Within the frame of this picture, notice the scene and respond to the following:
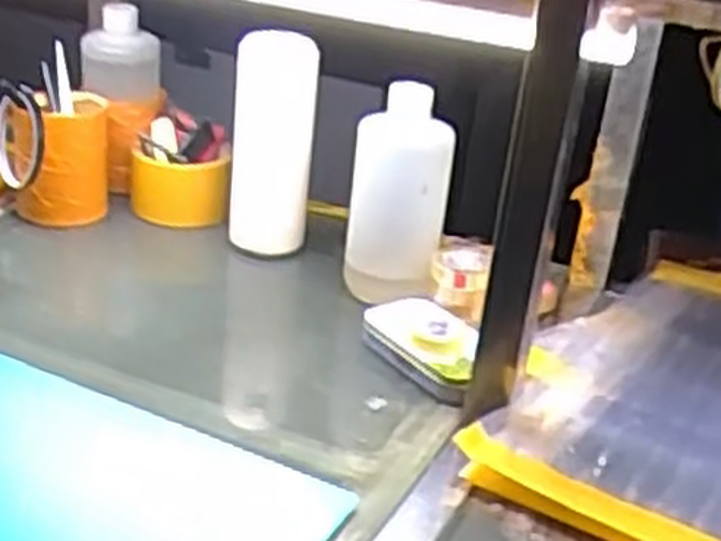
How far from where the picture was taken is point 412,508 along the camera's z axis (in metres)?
0.641

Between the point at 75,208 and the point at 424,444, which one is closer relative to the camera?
the point at 424,444

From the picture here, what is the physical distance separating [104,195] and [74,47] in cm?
12.3

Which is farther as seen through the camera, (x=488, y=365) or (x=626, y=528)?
(x=488, y=365)

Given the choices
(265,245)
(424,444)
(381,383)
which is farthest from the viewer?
(265,245)

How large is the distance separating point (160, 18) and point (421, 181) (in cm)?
24.5

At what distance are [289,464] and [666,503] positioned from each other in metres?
0.220

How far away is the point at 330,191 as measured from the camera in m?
0.908

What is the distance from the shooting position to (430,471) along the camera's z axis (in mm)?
671

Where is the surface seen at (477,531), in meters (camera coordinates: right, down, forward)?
(0.066, 0.150, 0.632)

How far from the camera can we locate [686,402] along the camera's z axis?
76.9cm

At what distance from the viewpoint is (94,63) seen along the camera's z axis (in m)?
0.906

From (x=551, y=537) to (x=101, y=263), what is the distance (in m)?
0.446

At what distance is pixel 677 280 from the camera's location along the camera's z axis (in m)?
0.955

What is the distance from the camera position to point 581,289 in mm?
933

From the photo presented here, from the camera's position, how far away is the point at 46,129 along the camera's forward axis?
836 millimetres

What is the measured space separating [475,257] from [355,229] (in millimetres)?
98

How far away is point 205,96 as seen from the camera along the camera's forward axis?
0.857 meters

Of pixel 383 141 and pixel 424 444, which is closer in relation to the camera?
pixel 424 444

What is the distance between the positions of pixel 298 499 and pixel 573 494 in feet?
0.524

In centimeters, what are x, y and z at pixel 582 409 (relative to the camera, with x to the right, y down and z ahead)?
(14.5, 9.2, 73.4)

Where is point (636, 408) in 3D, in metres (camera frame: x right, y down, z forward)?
(0.183, 0.092, 0.748)

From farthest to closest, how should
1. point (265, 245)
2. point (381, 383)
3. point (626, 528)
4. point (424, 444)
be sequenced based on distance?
point (265, 245) → point (381, 383) → point (424, 444) → point (626, 528)
